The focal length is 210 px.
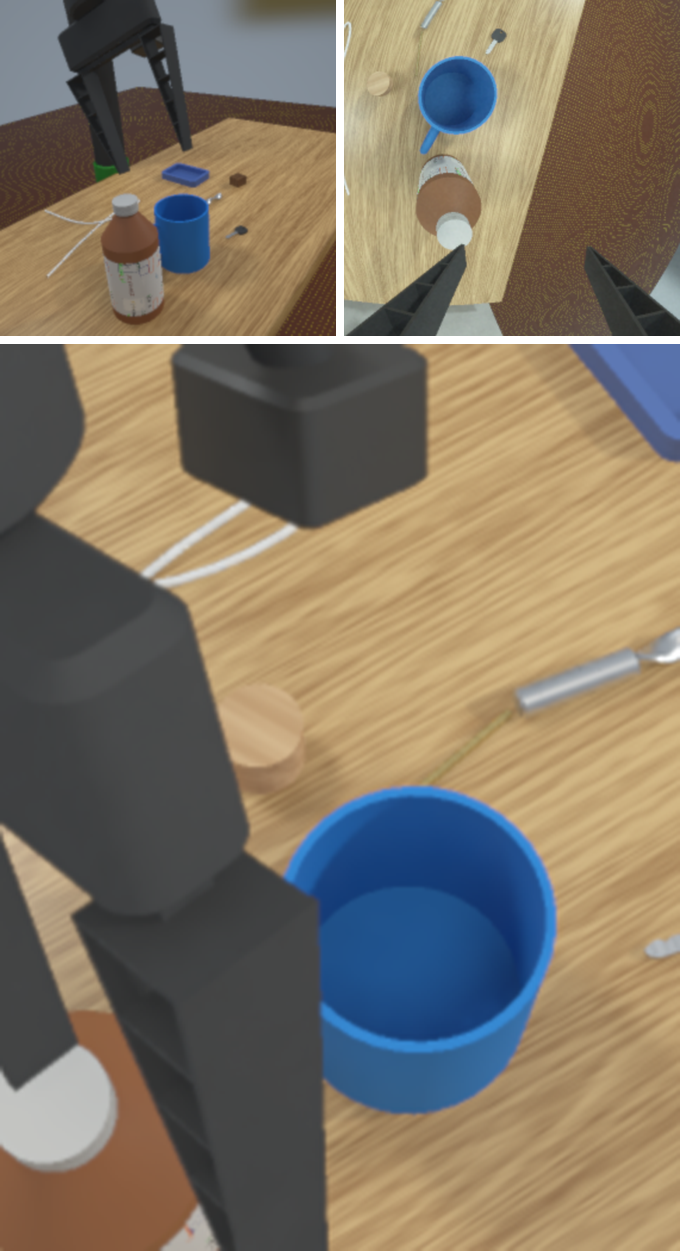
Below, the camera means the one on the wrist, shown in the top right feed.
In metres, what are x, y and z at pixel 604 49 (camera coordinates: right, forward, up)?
(0.690, 1.388, 0.944)

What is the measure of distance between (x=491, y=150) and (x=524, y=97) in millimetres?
98

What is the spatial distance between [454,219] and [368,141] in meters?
0.201

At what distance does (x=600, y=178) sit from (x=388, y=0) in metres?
1.805

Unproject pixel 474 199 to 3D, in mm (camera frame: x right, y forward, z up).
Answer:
(-37, 209, -31)

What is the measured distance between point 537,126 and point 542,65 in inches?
4.08

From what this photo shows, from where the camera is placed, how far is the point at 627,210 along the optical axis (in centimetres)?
200.6

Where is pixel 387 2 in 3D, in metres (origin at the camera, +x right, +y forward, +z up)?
(-0.182, 0.207, 0.241)

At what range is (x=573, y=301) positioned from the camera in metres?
2.164

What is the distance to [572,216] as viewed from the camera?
1.716 m

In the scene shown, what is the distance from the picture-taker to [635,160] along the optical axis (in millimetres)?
1831

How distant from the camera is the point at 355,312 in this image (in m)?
0.346

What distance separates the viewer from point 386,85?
0.226 metres

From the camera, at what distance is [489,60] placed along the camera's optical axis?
0.288 meters

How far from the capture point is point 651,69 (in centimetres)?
161.6

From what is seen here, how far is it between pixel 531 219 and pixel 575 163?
0.543m

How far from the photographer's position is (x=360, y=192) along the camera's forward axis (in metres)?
0.268
